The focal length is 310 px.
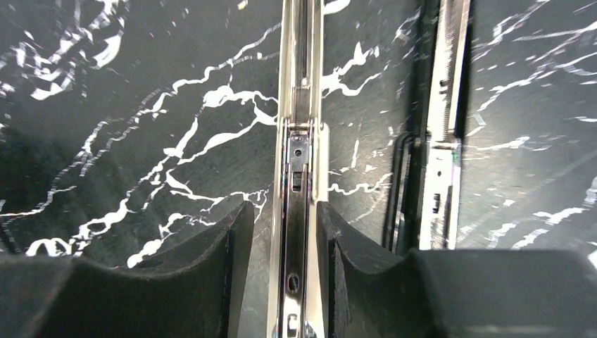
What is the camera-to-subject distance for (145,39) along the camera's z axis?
20.9 cm

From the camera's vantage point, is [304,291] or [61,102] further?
[61,102]

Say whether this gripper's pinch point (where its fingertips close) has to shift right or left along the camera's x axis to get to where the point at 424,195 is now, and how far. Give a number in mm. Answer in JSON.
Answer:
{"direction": "right", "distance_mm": 73}

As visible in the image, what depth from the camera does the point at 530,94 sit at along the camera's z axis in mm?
179

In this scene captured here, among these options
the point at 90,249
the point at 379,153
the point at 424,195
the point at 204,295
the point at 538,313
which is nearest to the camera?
the point at 538,313

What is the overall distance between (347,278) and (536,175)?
0.561 ft

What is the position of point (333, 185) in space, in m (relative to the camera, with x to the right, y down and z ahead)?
(0.021, 0.008, 0.191)

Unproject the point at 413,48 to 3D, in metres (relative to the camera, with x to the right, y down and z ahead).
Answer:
(0.071, -0.076, 0.187)

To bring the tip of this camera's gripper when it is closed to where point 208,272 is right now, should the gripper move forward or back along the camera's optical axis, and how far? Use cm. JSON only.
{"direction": "back", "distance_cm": 7.3}

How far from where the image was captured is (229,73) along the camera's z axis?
0.661 ft

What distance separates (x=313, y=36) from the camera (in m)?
0.18

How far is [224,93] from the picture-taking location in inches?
7.93

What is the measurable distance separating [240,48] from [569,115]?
0.668ft

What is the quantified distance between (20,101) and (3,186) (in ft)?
0.21

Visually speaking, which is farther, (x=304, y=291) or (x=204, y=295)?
(x=304, y=291)

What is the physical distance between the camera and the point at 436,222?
157 mm

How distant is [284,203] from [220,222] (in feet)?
0.20

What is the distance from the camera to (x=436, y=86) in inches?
6.35

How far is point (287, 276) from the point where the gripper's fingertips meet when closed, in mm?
45

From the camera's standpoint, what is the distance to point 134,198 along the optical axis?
0.21 meters

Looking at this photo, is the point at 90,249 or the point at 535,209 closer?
the point at 535,209

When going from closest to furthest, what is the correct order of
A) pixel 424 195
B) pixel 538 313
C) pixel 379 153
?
pixel 538 313 → pixel 424 195 → pixel 379 153

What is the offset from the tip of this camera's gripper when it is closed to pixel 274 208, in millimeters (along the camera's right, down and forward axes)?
(-7, 6, 45)

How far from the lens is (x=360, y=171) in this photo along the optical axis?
0.19 metres

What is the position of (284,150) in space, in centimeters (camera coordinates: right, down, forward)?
(-0.8, -1.2, 16.9)

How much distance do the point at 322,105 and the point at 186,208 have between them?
112 mm

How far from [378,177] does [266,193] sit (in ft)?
0.23
